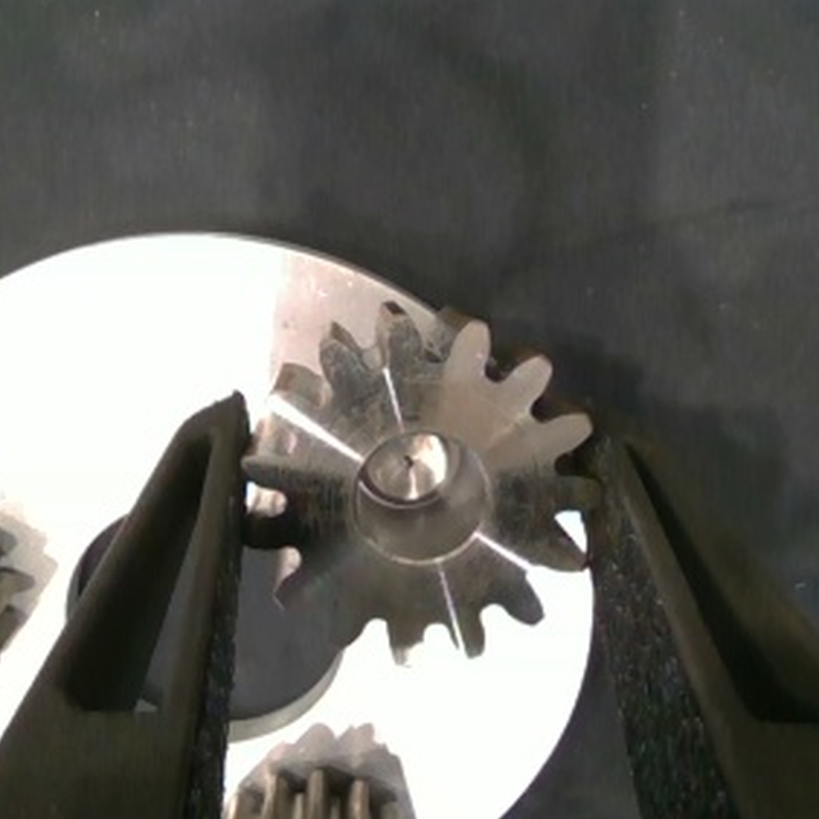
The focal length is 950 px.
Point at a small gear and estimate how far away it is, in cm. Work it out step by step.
Pixel: (405, 451)
Endpoints: (249, 455), (558, 511)
Apparent span = sqrt((558 - 249)**2 + (511 - 455)**2) = 314 px
Actual span ~ 3.8 cm
Depth = focal length * actual span / apparent span = 950 * 3.8 / 314 = 11.5 cm
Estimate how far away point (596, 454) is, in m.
0.116
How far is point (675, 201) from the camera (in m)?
0.150
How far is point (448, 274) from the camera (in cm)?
15.5
